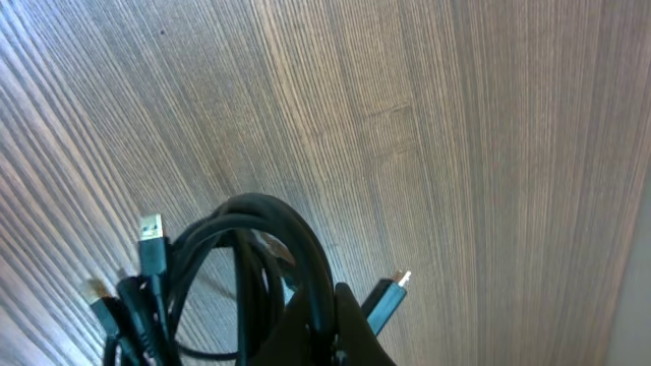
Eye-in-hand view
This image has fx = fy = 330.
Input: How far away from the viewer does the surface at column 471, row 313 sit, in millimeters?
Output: I'd say 394 millimeters.
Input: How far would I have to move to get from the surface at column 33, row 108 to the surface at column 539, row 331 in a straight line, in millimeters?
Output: Roughly 594 millimeters in a straight line.
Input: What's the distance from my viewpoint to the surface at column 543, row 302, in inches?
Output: The depth is 16.8 inches.
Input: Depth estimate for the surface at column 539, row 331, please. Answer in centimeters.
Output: I'd estimate 45.3 centimeters.
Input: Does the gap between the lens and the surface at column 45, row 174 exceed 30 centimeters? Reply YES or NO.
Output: NO.
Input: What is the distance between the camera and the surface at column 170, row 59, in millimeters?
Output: The camera is 207 millimeters from the surface at column 170, row 59.
